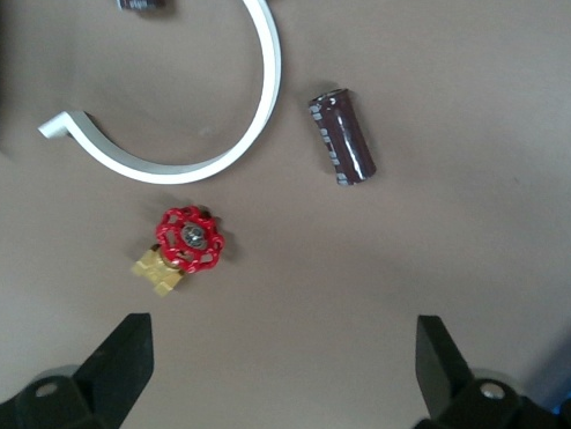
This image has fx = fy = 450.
**Question:** From the camera's view, which of left or right makes the statement 'the white curved strip at (75, 124) lies to the ___ of the dark cylindrical capacitor at (333, 112)' untrue?
**Answer:** Right

**Question:** Which piece, right or left, would the dark cylindrical capacitor at (333, 112) land in if the picture were sliced top to bottom at a point between the white curved strip at (75, 124) and the dark cylindrical capacitor at (333, 112)?
**Answer:** Right

